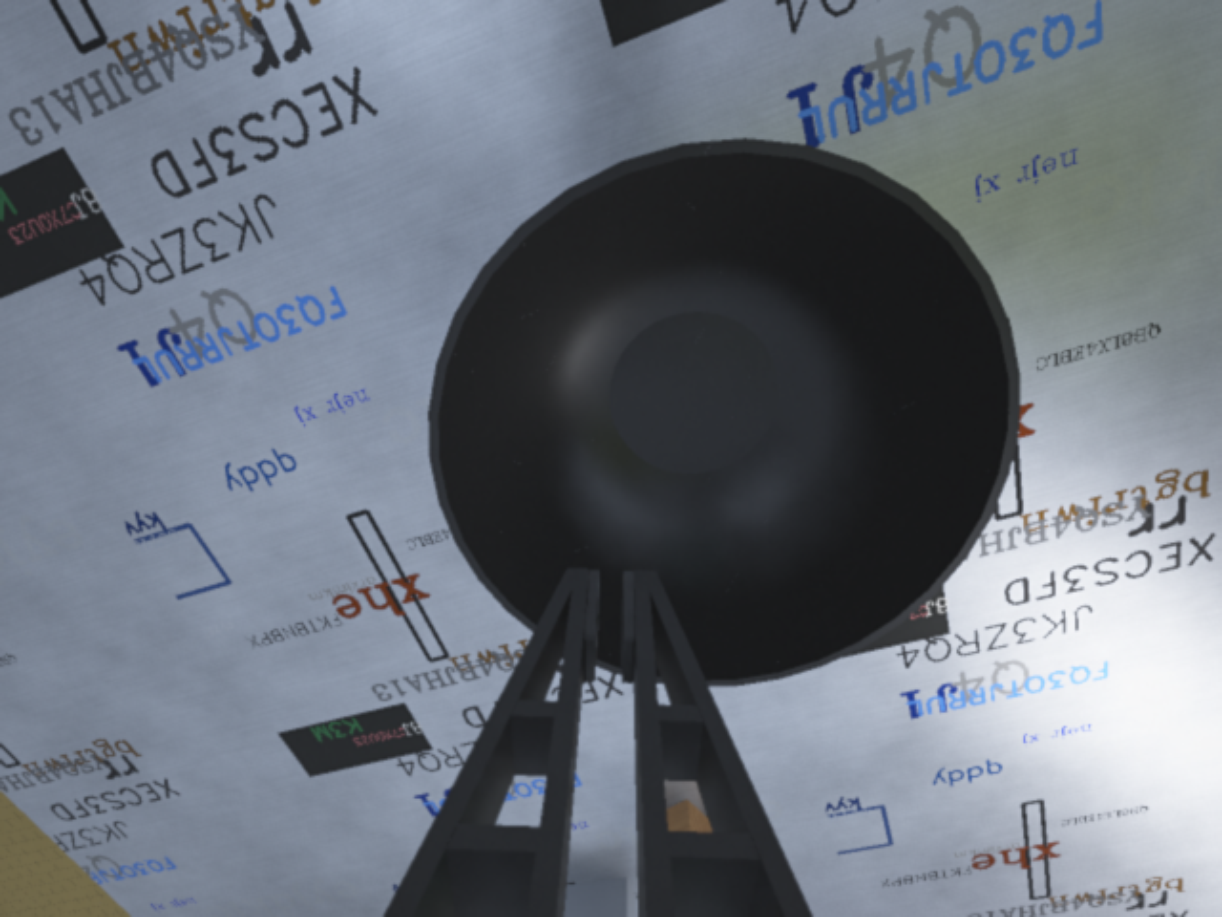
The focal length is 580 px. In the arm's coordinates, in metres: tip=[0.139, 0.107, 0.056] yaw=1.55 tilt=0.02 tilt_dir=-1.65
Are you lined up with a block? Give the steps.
Block: pixel (600, 898)
Spot straight below the gripper: (624, 363)
Error right in the picture ≈ -0.005 m
Error up in the picture ≈ -0.326 m
Picture right, in the arm's axes = (cos(yaw), sin(yaw)) = (cos(1.55), sin(1.55)) = (0.021, 1.000)
Picture up, in the arm's axes = (-sin(yaw), cos(yaw)) = (-1.000, 0.021)
Move = error right × picture right + error up × picture up = -0.005 × (0.021, 1.000) + (-0.326) × (-1.000, 0.021) = (0.326, -0.012) m
Target = tip + move = (0.139, 0.107) + (0.326, -0.012) = (0.465, 0.095) m
Length of the move = √(0.326² + (-0.012)²) = 0.326 m
Lined up (within 0.02 m)? 0.326 ≥ 0.02, so no
